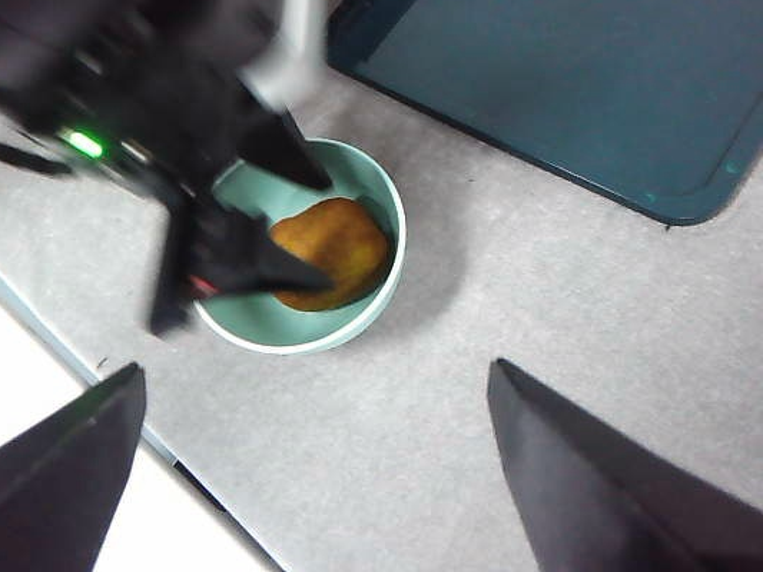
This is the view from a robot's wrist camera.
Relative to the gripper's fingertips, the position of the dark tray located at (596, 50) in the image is higher.
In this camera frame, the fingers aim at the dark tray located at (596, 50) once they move up.
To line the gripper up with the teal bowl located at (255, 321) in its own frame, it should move 0.033 m to the left and 0.101 m down.
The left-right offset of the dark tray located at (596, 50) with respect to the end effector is 0.164 m to the right.
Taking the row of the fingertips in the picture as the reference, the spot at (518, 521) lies below it.
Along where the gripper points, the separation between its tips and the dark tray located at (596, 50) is 0.289 m.
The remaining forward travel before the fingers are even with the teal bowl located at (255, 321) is 0.201 m.
